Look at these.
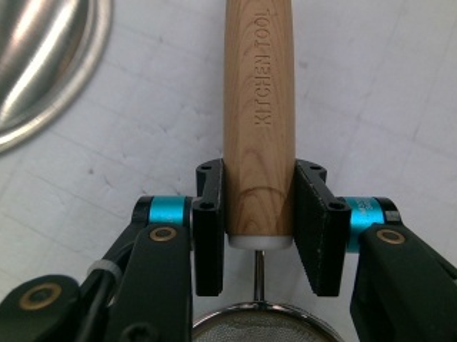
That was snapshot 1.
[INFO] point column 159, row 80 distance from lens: 13.9 centimetres
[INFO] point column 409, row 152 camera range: 12.9 centimetres
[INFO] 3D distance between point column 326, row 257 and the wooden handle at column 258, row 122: 4.0 centimetres
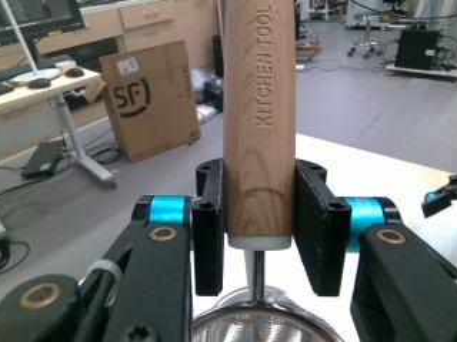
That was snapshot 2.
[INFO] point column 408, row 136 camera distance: 198.0 centimetres
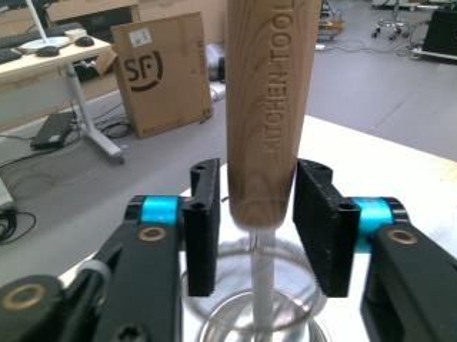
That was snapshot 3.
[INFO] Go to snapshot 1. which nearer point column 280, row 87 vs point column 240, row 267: point column 280, row 87
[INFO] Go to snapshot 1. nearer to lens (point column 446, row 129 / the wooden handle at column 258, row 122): the wooden handle at column 258, row 122
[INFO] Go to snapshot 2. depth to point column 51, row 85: 134.5 centimetres
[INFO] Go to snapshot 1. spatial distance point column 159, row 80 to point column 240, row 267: 8.8 centimetres
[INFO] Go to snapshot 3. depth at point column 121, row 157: 170.1 centimetres
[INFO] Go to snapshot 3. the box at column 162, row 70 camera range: 177.3 centimetres
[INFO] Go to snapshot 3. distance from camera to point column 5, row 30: 188.4 centimetres
